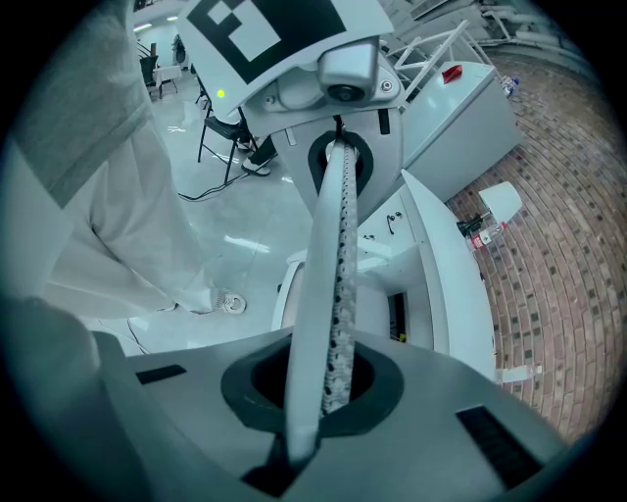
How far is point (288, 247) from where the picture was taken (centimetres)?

roughly 101.7 centimetres

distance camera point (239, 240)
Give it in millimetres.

roughly 896 millimetres

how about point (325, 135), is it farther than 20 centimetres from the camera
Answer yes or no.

no

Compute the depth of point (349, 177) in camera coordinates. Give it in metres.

roughly 0.077 metres

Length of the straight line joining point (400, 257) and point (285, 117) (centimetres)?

roughly 62.8 centimetres

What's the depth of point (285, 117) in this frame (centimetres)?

roughly 7.8 centimetres

